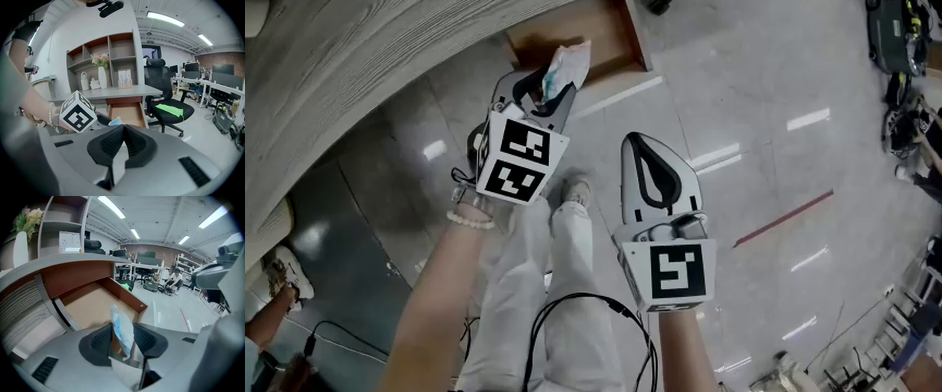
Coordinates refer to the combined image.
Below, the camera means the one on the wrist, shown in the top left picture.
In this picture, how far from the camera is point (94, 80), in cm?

About 58.0 centimetres.

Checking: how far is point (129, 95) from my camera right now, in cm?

Depth: 25.8 centimetres.

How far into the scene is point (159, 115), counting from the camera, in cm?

I'd estimate 49.3 centimetres.

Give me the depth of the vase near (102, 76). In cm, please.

The vase near (102, 76) sits about 51.5 centimetres away.

